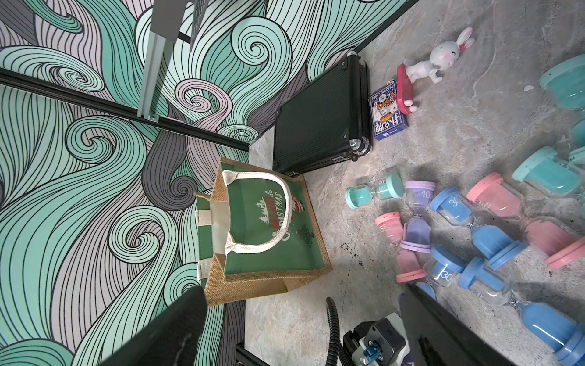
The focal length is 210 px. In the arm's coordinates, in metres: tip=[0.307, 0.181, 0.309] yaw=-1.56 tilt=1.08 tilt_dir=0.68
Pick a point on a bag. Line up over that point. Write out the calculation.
Bag: pixel (240, 268)
Where the gripper would land: (463, 267)
Gap right in the image ≈ -0.273 m
Gap up in the image ≈ -0.011 m
Image right, in the arm's axes = (cos(yaw), sin(yaw)) = (cos(-1.56), sin(-1.56)) = (0.011, -1.000)
Image up, in the arm's axes = (-sin(yaw), cos(yaw)) = (1.000, 0.011)
Move = gap right · image right + gap up · image up = -0.273 · (0.011, -1.000) + (-0.011) · (1.000, 0.011) = (-0.014, 0.273) m
New position = tip + move = (0.307, 0.181) + (-0.014, 0.273) = (0.293, 0.454) m
Length of the move = √((-0.014)² + 0.273²) = 0.273 m
Lined up to begin with (within 0.02 m)? 0.273 ≥ 0.02, so no
